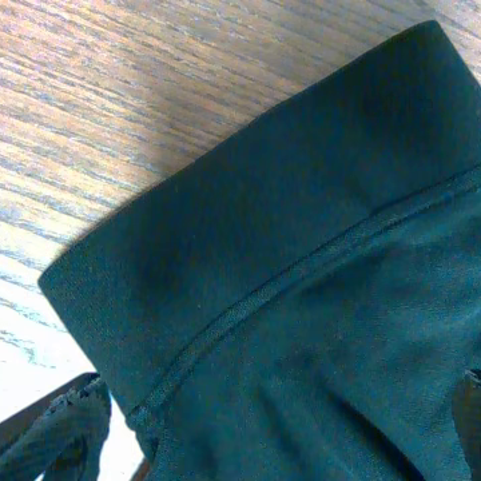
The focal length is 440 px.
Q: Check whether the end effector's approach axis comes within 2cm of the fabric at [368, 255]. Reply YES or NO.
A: NO
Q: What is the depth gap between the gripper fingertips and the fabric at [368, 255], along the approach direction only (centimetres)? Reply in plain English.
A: The fingertips would draw even with the fabric at [368, 255] after a forward move of 9.2cm.
